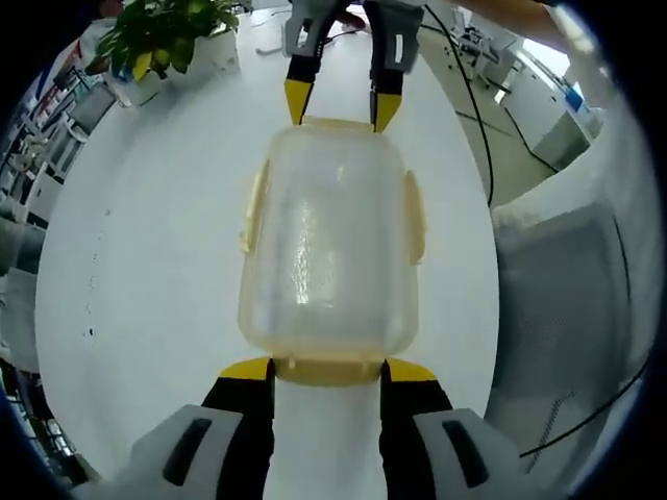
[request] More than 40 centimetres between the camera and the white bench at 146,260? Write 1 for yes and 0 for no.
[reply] 0
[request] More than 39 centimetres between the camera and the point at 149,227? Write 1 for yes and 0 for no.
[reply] 0
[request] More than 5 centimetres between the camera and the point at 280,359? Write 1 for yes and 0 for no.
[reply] 1
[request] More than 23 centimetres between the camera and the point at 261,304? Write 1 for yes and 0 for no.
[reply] 0
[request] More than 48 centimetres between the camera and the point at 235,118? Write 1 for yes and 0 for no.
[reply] 0
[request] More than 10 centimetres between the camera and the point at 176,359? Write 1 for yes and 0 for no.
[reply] 1
